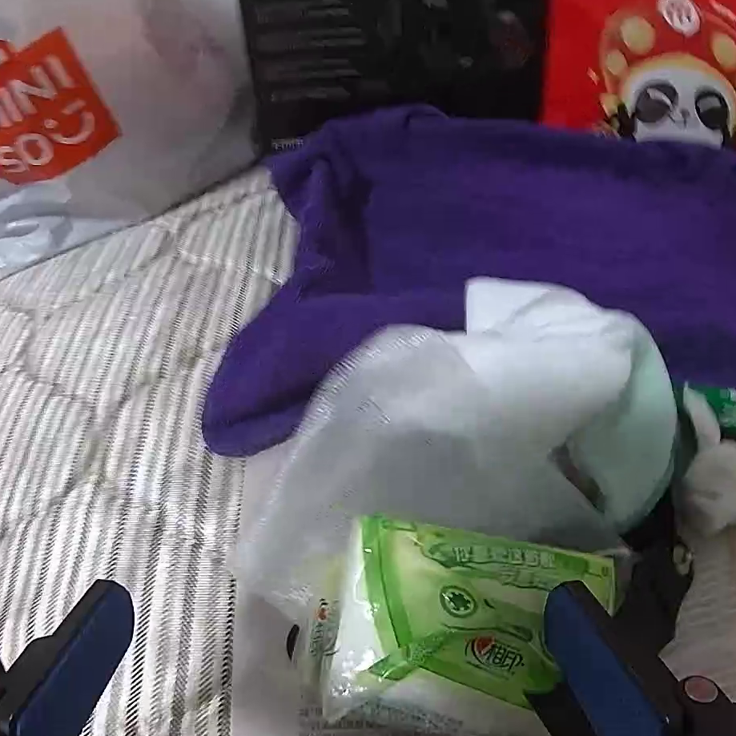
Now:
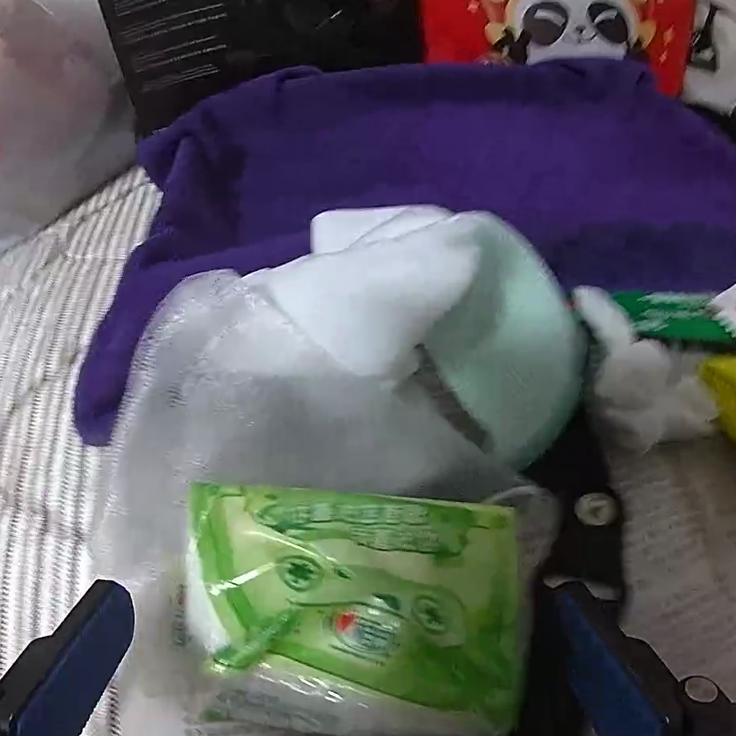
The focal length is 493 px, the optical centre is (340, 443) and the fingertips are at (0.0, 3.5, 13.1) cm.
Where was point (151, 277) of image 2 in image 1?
[309, 307]
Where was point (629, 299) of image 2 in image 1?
[713, 395]
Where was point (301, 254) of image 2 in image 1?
[460, 317]
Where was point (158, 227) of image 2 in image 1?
[308, 254]
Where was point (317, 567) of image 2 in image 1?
[471, 598]
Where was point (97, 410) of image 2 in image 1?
[227, 421]
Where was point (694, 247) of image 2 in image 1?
out of view
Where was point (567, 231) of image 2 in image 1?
[665, 321]
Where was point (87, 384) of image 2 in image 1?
[221, 394]
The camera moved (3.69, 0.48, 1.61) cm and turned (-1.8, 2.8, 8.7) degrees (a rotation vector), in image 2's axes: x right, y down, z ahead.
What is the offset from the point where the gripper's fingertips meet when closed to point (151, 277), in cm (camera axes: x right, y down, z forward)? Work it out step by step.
Same point in image 1: (309, 307)
Lens distortion: too large to triangulate
Depth ≈ 14.9 cm
Right of the camera ≈ -6.3 cm
Down from the camera ≈ -5.6 cm
From the fingertips = (right, down, depth) - fingertips = (-6.3, -5.6, 14.9) - (0.0, 3.5, 13.1) = (-6.3, -9.1, 1.8) cm
Between the fingers? no
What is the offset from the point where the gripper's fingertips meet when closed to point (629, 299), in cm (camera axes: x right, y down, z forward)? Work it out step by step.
Same point in image 1: (713, 395)
Lens distortion: too large to triangulate
Depth ≈ 15.6 cm
Right of the camera ≈ 10.9 cm
Down from the camera ≈ -5.4 cm
From the fingertips = (right, down, depth) - fingertips = (10.9, -5.4, 15.6) - (0.0, 3.5, 13.1) = (10.9, -8.9, 2.5) cm
Between the fingers? no
